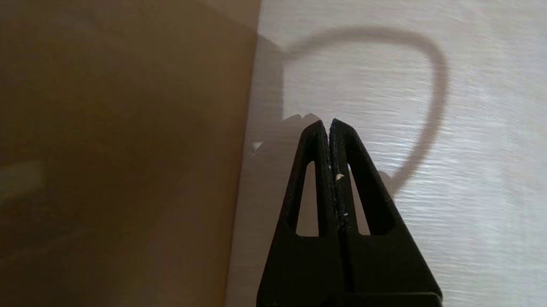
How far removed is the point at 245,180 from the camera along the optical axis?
17.3 centimetres

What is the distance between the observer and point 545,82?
159 millimetres

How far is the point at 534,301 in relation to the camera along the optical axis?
0.555ft

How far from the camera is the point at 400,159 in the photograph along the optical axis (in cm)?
17.1

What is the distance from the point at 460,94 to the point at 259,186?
4.41 inches

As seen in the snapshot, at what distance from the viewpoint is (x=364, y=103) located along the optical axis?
0.563 feet

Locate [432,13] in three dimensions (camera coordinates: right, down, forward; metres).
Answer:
(0.080, -0.071, 0.163)

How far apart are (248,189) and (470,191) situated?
11.4cm

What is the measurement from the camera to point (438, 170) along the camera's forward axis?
0.557 ft

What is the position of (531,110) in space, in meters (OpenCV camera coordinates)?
(0.131, -0.022, 0.161)

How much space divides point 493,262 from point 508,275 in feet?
0.034

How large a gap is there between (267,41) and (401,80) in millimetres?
72

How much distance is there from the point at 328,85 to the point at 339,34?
27mm

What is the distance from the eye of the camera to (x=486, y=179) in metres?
0.167

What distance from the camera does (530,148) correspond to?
0.534ft

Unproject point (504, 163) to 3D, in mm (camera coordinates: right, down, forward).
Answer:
(119, 5, 165)

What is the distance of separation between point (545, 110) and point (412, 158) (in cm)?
7.1

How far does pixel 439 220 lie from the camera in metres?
0.172
